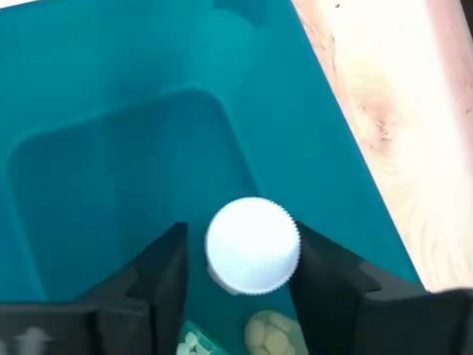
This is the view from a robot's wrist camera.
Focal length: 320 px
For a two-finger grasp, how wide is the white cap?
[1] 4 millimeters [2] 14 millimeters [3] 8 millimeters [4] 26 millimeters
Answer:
[4] 26 millimeters
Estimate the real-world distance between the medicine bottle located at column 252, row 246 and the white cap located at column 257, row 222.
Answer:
7 millimeters.
